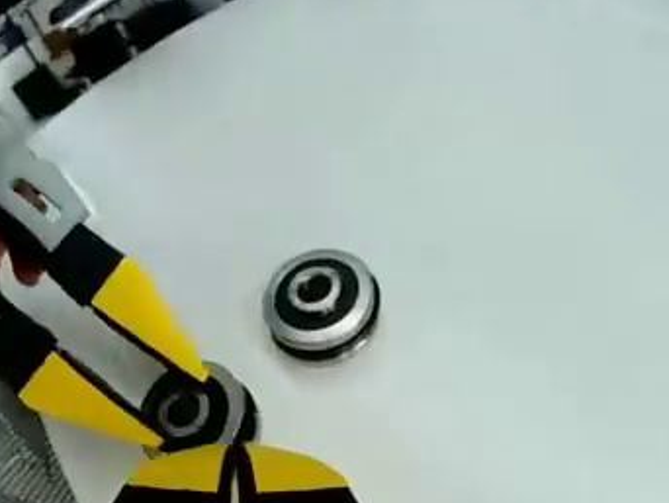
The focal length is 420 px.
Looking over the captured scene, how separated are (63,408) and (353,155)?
189 mm

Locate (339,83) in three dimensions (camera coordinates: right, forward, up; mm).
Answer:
(8, 290, 123)

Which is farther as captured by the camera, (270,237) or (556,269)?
(270,237)

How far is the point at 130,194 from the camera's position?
0.26 m

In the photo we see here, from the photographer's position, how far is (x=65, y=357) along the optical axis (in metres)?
0.11

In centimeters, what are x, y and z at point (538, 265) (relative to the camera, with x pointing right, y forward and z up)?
(8.6, 15.7, -0.6)

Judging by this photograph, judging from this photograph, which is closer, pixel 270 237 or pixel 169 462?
pixel 169 462

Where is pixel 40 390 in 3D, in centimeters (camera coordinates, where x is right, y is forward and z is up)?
(-9.0, 10.1, -4.6)

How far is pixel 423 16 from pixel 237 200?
0.885 ft

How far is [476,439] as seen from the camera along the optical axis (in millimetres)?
122

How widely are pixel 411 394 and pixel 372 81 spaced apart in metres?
0.22

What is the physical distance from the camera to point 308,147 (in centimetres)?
24.4

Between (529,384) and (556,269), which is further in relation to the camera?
(556,269)

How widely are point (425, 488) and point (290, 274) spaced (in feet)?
0.30

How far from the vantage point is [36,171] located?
4.82 inches

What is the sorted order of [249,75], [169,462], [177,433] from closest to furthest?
[169,462] < [177,433] < [249,75]

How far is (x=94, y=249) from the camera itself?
4.85 inches

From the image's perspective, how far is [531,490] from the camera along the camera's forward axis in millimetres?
105

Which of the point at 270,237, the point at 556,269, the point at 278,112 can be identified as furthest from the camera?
the point at 278,112

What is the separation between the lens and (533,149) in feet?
0.66

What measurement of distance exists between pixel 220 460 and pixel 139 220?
19.3 cm

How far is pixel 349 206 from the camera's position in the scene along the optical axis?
0.668 feet

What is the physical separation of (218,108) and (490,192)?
0.23m
